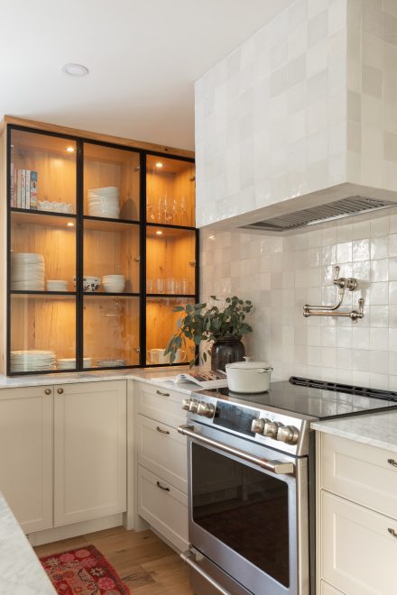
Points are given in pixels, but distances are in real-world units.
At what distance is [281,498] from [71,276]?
199cm

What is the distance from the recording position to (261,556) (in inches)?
72.2

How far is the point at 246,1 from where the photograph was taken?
1.90m

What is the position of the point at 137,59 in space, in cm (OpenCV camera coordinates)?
(-28, -111, 231)

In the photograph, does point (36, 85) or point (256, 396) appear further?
point (36, 85)

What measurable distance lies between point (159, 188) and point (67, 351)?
1283 millimetres

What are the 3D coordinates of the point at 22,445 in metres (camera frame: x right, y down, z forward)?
(-0.95, 0.80, 2.67)

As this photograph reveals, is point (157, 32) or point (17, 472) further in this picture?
point (17, 472)

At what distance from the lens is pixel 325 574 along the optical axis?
164 centimetres

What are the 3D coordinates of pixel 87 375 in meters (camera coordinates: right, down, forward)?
(-0.67, 0.47, 3.02)

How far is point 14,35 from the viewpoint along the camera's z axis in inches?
83.9

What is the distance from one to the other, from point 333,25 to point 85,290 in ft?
6.89

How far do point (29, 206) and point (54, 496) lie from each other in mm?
1692

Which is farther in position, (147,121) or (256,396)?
(147,121)

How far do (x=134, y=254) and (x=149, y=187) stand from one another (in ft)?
1.57

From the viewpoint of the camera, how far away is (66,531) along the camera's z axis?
9.32 ft

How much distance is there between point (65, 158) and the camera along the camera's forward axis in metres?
3.16

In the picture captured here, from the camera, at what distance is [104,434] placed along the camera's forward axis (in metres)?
2.91

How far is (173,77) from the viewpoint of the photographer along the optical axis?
247 cm

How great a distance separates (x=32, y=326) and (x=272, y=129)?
1.91m

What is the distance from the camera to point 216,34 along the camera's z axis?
6.97 feet
